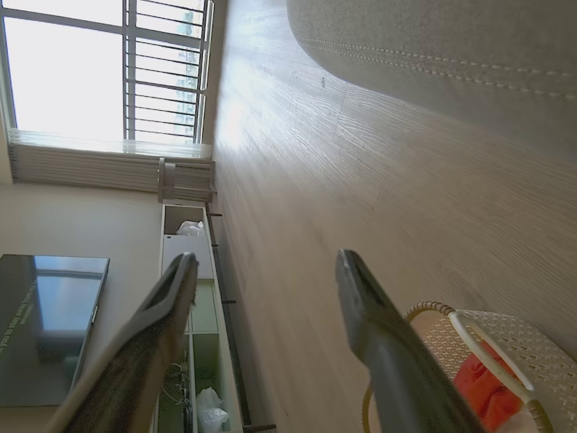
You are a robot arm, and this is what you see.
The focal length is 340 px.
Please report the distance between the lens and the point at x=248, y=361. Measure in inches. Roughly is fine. 75
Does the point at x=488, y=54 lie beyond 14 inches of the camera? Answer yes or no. No.
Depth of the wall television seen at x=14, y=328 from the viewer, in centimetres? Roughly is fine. 181
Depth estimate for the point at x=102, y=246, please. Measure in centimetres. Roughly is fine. 272
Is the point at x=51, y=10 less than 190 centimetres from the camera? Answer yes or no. No.
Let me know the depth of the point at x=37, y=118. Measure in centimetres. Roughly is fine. 331
